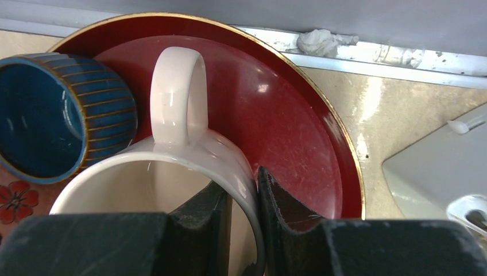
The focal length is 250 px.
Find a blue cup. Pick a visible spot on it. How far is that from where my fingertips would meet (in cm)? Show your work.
Where the fingertips would meet: at (244, 185), depth ≈ 14.8 cm
Blue cup: at (68, 112), depth ≈ 19.8 cm
Forward = object depth − fingertip depth = 19.8 − 14.8 = 5.0 cm
Right of the fingertips ≈ -14.2 cm
Down from the fingertips ≈ -4.9 cm
Straight-line distance = √(forward² + right² + down²) = √(5.0² + (-14.2)² + (-4.9)²) = 15.8 cm
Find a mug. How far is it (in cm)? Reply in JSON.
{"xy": [144, 180], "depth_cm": 14.6}
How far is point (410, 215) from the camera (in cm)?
18.2
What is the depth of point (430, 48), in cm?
20.5
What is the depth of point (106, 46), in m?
0.191
